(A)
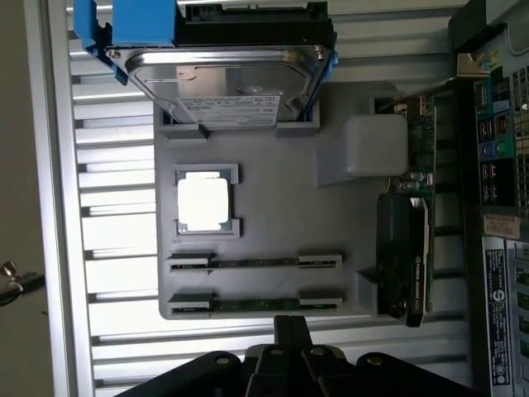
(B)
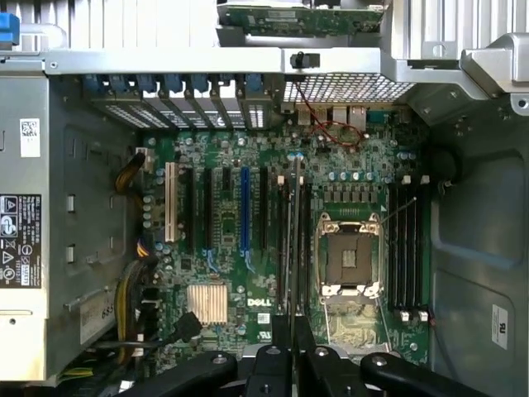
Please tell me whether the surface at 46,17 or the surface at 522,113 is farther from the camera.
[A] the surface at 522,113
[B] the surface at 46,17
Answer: [B]
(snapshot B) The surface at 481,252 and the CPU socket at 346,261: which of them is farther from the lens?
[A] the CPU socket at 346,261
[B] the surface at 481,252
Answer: [A]
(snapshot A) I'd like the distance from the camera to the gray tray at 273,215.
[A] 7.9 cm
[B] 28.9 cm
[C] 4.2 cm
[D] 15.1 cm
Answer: [B]
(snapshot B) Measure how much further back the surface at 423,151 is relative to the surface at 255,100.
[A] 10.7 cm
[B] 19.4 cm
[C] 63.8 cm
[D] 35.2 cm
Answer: [A]
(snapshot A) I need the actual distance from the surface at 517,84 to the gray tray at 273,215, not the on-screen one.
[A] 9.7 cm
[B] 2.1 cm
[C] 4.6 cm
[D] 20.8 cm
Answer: [D]
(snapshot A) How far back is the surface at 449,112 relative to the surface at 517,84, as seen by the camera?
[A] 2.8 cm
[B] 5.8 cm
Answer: [B]
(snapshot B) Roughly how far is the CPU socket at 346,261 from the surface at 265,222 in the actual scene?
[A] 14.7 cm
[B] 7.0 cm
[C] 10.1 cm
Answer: [C]
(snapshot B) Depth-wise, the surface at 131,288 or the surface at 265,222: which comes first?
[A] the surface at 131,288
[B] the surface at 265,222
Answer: [A]
